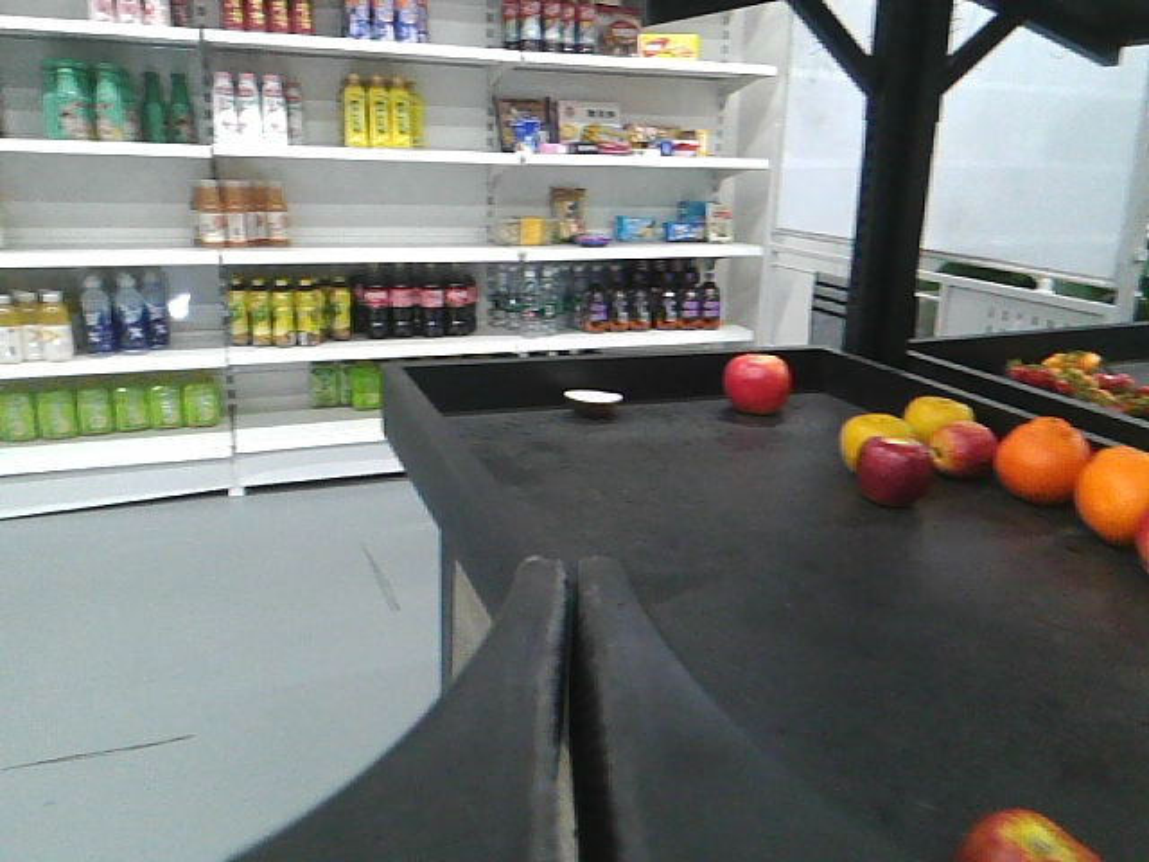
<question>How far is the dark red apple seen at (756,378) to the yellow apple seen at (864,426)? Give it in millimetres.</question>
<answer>Approx. 234 mm</answer>
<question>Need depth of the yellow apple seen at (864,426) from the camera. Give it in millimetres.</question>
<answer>Approx. 1037 mm</answer>
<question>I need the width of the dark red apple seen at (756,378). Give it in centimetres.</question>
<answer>Approx. 9.2 cm</answer>
